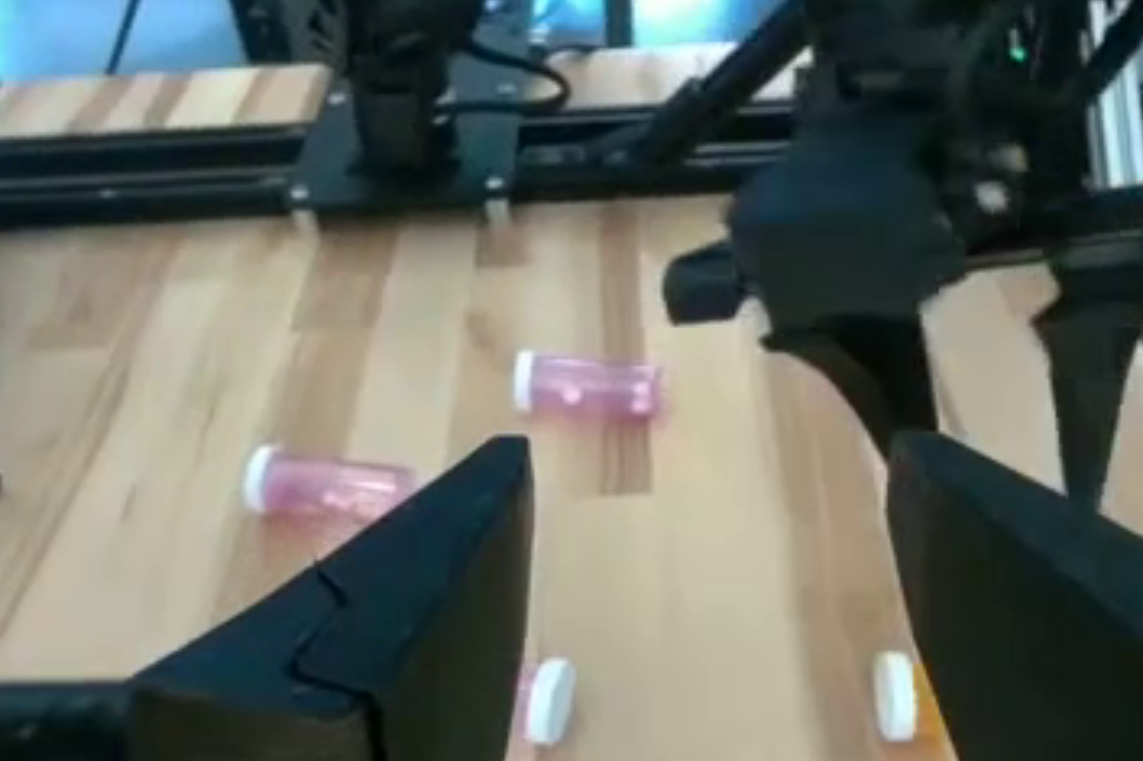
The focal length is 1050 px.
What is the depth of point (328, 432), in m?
0.464
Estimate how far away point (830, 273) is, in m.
0.256
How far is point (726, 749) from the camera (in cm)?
34.3
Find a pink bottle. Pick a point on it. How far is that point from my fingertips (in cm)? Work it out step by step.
Where the fingertips would meet: pixel (710, 481), depth ≈ 11.0 cm
Pink bottle: pixel (607, 390), depth ≈ 45.8 cm
Forward = object depth - fingertip depth = 45.8 - 11.0 = 34.8 cm
Right of the fingertips ≈ -1.3 cm
Down from the fingertips ≈ 2.1 cm
Straight-line distance = √(forward² + right² + down²) = √(34.8² + (-1.3)² + 2.1²) = 34.9 cm
